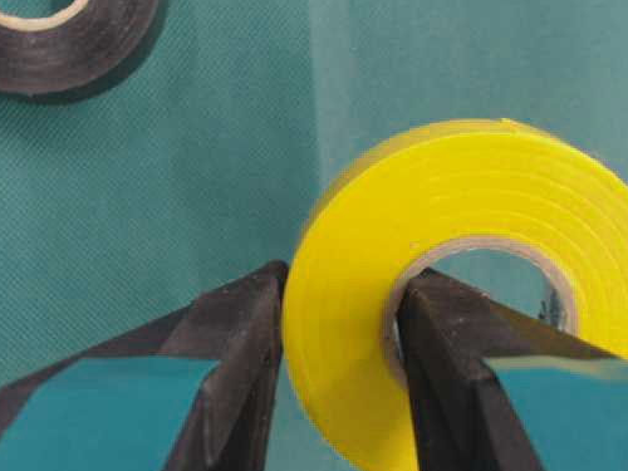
What depth does the camera see the surface at (x=312, y=170) at?
23.7 centimeters.
Can you tell how far the surface at (x=420, y=284) is from the camera?
13.0 centimeters.
Camera distance of the surface at (x=234, y=136)?
23.5 centimeters.
